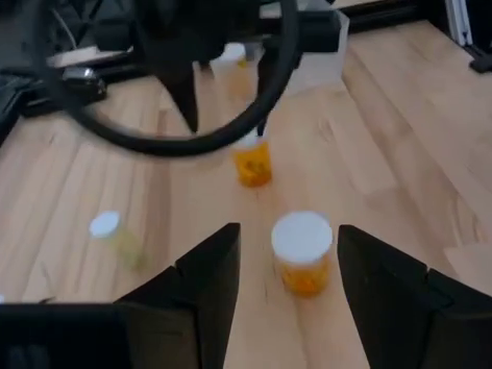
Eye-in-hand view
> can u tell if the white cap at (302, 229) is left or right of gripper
right
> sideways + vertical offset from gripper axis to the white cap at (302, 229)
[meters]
right 0.018 m, then down 0.062 m
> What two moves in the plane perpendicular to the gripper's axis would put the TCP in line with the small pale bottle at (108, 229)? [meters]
left 0.142 m, then down 0.077 m
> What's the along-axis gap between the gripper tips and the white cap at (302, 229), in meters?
0.128 m
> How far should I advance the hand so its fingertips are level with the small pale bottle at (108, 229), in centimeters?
15.7 cm
